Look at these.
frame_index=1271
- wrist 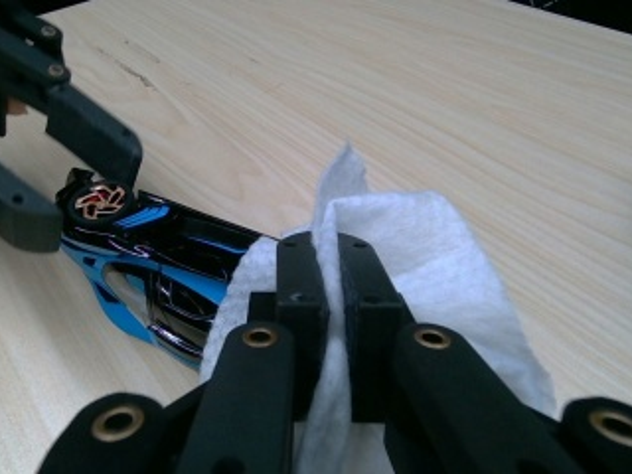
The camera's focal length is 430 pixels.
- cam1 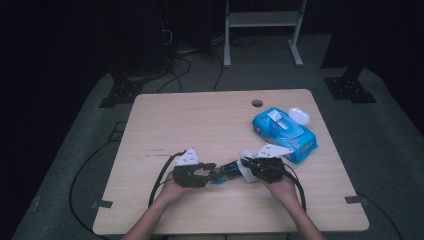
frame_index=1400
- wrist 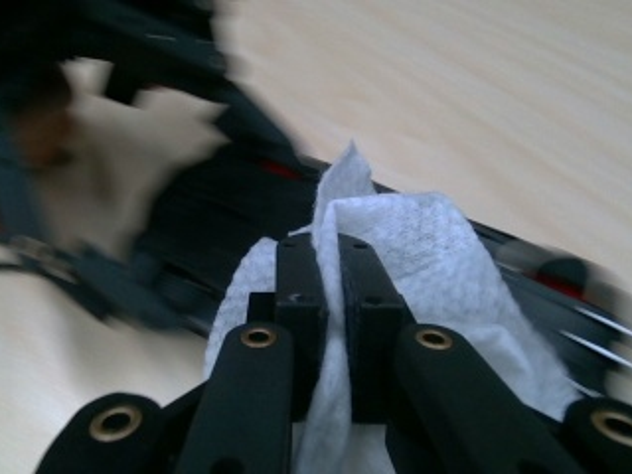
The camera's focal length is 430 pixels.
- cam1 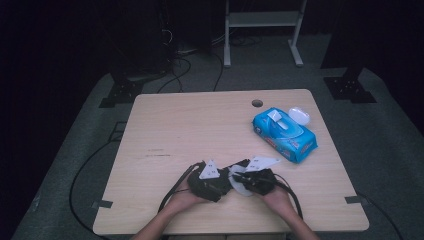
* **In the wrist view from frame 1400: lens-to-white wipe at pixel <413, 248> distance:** 9 cm
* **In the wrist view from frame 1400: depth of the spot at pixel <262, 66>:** 24 cm
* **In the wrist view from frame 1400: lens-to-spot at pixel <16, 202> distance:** 10 cm
